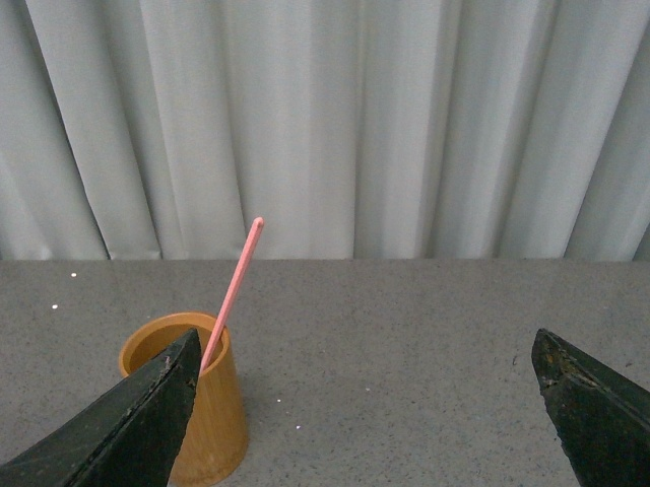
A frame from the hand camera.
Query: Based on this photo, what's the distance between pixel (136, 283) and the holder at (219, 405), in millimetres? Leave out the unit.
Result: 352
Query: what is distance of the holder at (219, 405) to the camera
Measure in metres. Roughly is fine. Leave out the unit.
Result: 0.31
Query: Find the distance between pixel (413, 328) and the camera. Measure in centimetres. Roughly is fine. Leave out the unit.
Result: 51
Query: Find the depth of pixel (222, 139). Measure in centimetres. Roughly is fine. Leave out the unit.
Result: 55
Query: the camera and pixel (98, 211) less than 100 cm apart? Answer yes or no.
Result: Yes.
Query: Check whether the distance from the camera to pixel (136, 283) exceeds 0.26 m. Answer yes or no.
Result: Yes.
